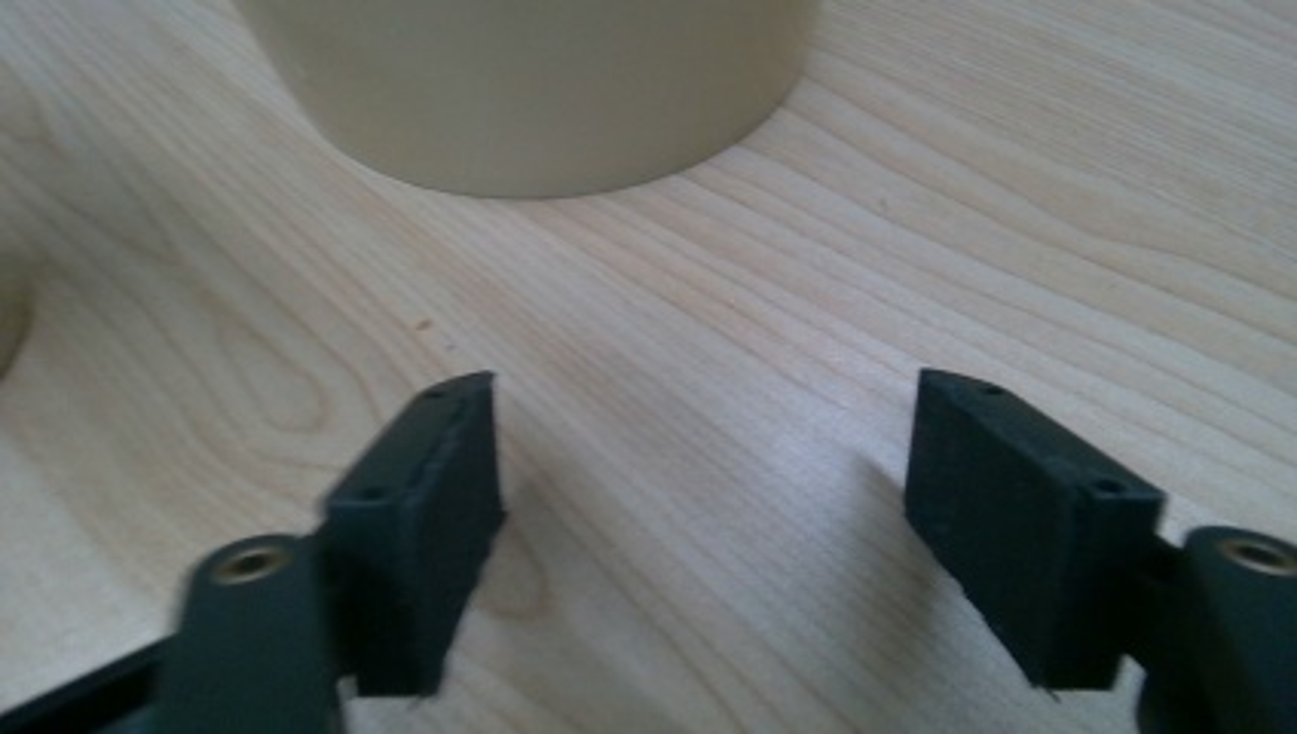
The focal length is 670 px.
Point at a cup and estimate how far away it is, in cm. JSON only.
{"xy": [494, 99], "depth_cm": 11.7}
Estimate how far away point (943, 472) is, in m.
0.081
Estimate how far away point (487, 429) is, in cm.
8.3
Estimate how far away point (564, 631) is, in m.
0.097
